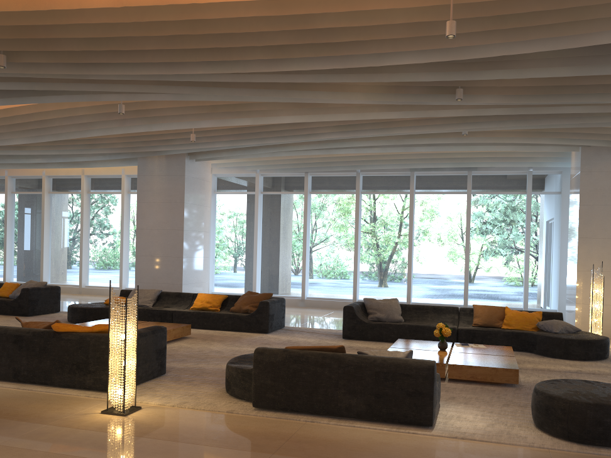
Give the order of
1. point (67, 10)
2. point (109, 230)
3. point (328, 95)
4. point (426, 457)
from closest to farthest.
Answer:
1. point (426, 457)
2. point (67, 10)
3. point (328, 95)
4. point (109, 230)

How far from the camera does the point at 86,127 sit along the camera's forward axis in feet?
34.3

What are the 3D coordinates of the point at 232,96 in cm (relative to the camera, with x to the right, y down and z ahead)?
(-99, -179, 771)

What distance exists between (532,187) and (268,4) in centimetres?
950

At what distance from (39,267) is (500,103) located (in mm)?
14901

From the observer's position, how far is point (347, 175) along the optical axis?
1449 centimetres

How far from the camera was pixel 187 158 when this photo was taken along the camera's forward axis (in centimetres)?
1305

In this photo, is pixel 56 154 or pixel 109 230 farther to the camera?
pixel 109 230

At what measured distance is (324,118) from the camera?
28.5 feet

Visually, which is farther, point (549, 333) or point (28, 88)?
point (549, 333)

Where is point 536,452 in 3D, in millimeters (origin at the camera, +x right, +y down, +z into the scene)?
(1782, 1725, 4147)

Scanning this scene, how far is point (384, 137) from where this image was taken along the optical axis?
34.1ft

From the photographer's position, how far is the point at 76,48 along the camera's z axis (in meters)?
6.46

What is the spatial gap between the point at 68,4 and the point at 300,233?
949 centimetres

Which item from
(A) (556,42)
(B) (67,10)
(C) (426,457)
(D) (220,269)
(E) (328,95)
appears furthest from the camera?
(D) (220,269)

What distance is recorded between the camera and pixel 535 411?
184 inches

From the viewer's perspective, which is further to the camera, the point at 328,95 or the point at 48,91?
the point at 48,91

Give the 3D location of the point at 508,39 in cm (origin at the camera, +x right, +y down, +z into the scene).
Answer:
(197, -183, 542)

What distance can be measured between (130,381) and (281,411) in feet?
4.57

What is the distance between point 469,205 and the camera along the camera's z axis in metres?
13.3

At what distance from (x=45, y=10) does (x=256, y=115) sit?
346 centimetres

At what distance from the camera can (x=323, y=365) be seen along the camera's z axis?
16.1 ft

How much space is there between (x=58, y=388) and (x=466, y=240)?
394 inches
